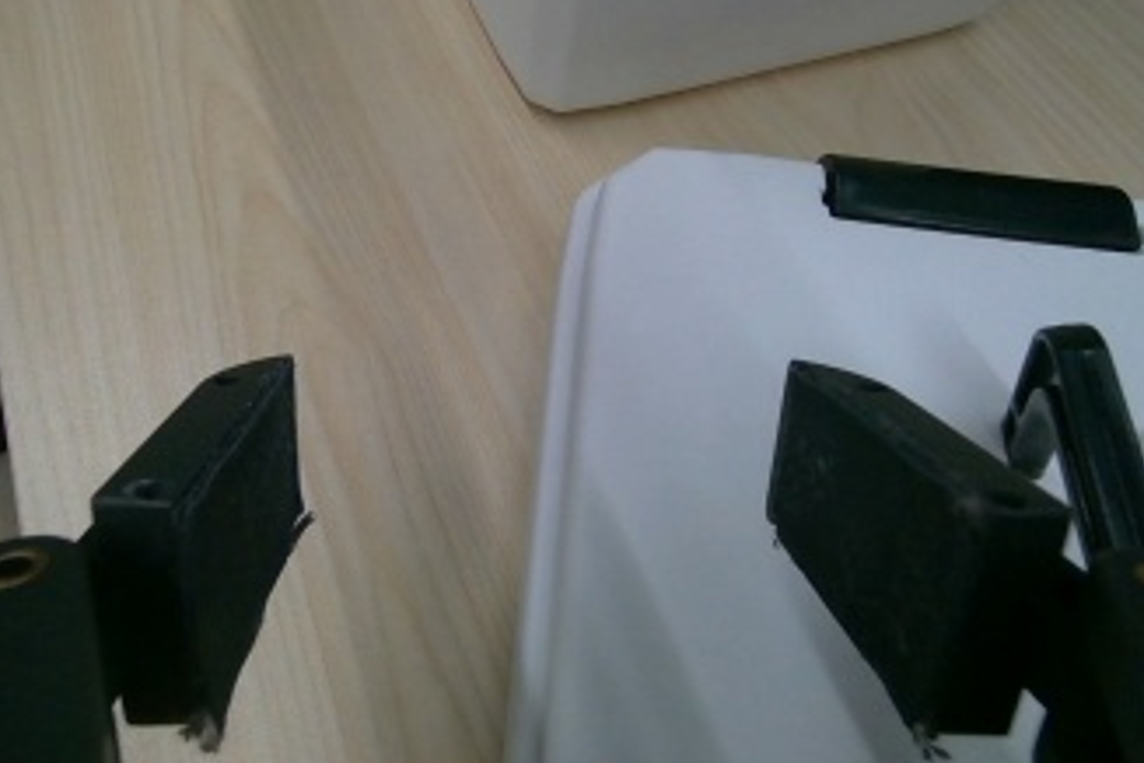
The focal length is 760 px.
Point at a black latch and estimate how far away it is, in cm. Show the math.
Location: (977, 201)
Opposite edges: (827, 186), (1133, 221)
Size in the image = sqrt((1133 - 827)^2 + (221 - 186)^2) = 308 px
Real size: about 6.6 cm
Depth = focal length * real size / size in the image = 760 * 6.6 / 308 = 16.3 cm
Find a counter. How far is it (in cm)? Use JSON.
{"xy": [246, 194], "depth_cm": 20.4}
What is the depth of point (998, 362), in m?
0.15
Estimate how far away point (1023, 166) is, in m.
0.21
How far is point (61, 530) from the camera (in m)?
0.16
